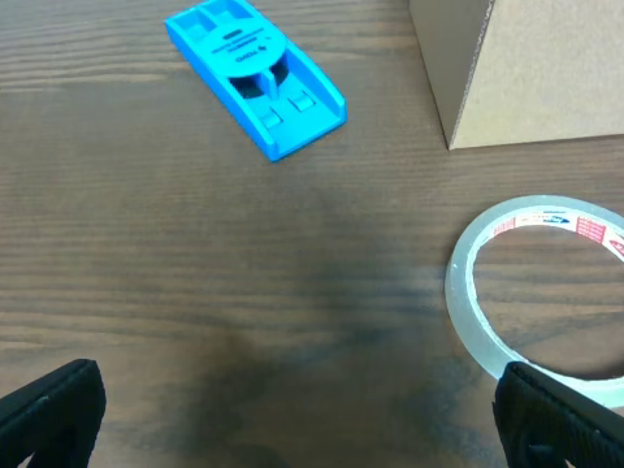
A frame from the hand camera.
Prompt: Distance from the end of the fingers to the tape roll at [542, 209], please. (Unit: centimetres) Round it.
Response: 16 cm

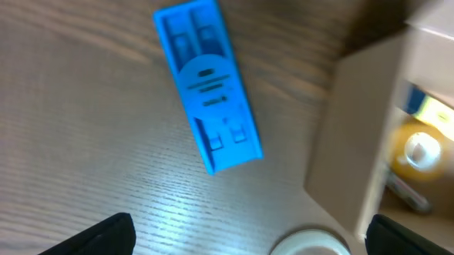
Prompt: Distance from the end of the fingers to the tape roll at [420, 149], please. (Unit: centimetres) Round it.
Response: 24 cm

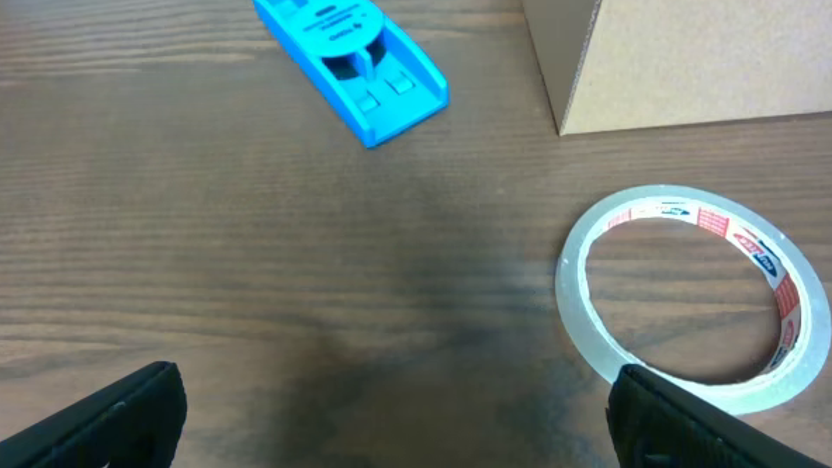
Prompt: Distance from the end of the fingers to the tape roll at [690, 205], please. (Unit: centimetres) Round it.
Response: 17 cm

